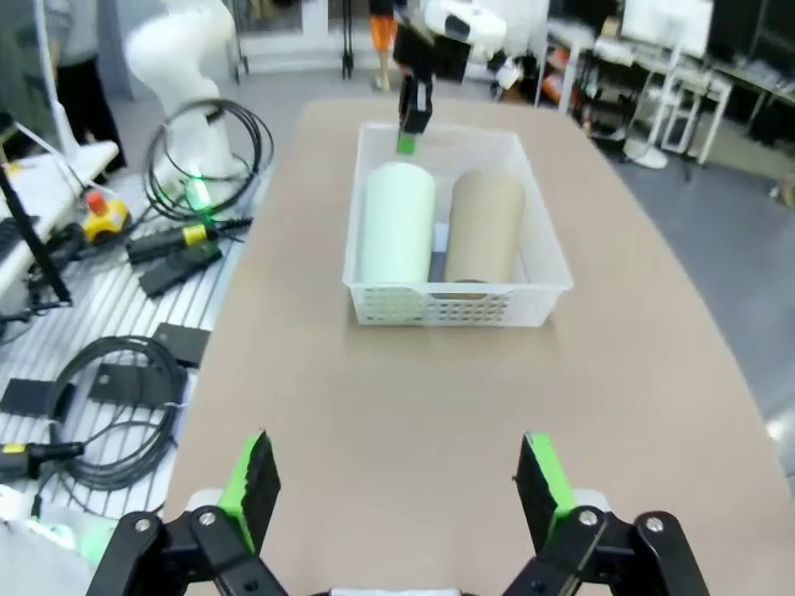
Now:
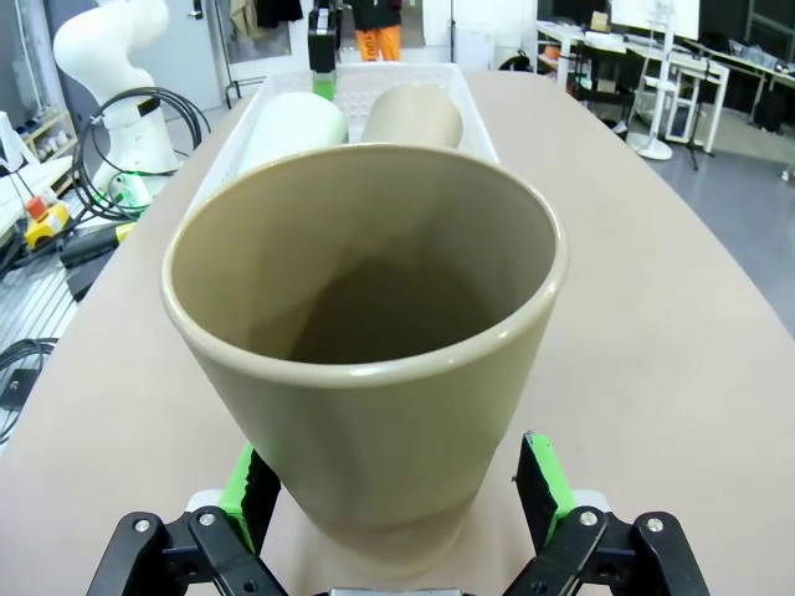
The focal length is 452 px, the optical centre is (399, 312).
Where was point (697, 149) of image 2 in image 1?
[691, 160]
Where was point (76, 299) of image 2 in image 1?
[151, 298]
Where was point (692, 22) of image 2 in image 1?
[700, 41]
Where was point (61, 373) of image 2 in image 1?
[217, 387]
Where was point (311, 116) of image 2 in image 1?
[419, 189]
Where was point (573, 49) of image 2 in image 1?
[581, 56]
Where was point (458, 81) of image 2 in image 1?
[518, 150]
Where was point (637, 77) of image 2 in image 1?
[640, 88]
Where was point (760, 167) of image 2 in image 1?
[751, 182]
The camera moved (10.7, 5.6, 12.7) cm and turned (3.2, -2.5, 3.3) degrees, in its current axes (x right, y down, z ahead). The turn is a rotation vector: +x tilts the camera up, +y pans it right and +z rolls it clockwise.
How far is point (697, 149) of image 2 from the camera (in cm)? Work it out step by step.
Same point in image 1: (691, 160)
Lens distortion: too large to triangulate
Depth ≈ 271.0 cm
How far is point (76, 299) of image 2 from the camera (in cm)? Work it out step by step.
Same point in image 1: (151, 298)
Lens distortion: too large to triangulate
Depth ≈ 56.1 cm
